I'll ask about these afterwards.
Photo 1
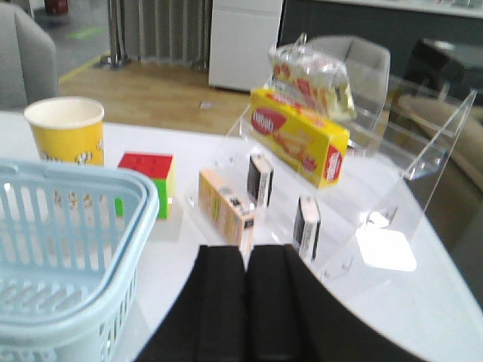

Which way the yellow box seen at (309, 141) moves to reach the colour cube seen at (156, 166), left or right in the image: left.
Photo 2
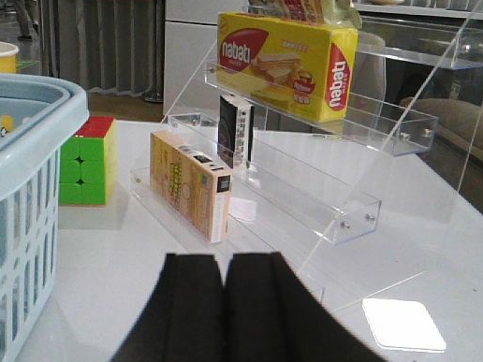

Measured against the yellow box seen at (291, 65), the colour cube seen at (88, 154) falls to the left in the image.
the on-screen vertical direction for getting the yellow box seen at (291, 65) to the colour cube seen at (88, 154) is down
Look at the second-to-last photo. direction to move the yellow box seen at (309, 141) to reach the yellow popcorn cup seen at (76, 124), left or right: left
